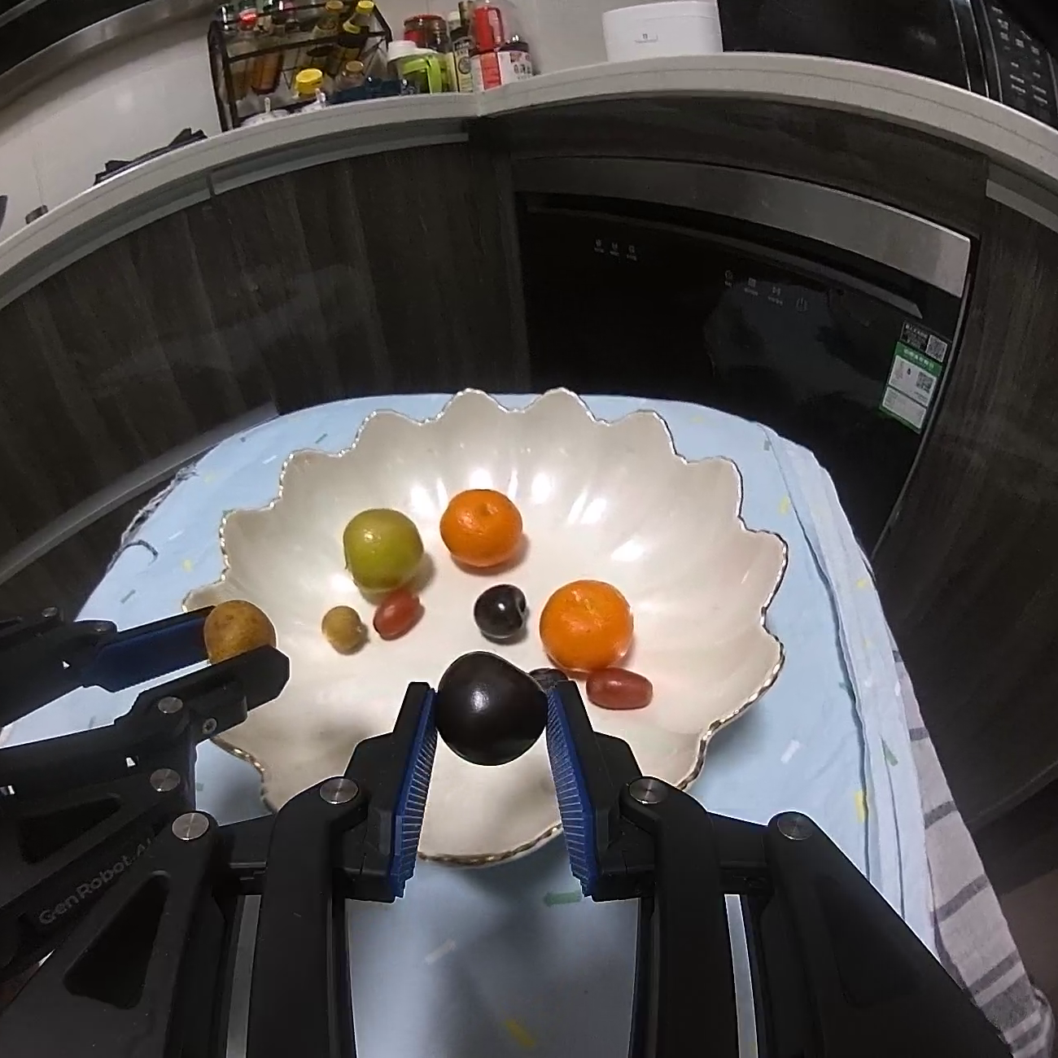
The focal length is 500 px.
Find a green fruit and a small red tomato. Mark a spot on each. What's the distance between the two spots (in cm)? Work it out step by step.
Green fruit: pixel (382, 541), depth: about 26.2 cm
Small red tomato: pixel (400, 611), depth: about 26.1 cm
Gap in the image plane: about 3.8 cm
Depth gap = 26.2 - 26.1 = 0.1 cm
Distance = sqrt(gap in the image plane^2 + depth gap^2) = sqrt(3.8^2 + 0.1^2) = 3.8 cm
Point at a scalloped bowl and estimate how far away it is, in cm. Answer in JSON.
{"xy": [612, 504], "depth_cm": 29.2}
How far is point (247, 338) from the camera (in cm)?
55.7
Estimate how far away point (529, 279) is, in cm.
66.0
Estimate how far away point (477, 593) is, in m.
0.281
